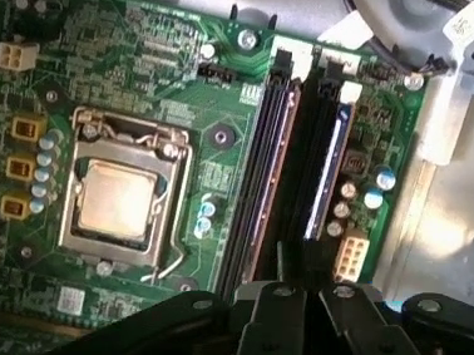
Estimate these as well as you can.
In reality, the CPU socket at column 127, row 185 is 5.1cm wide.
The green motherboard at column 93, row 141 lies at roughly 21.3cm from the camera.
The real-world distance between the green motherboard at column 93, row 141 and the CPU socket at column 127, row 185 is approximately 2.4cm.
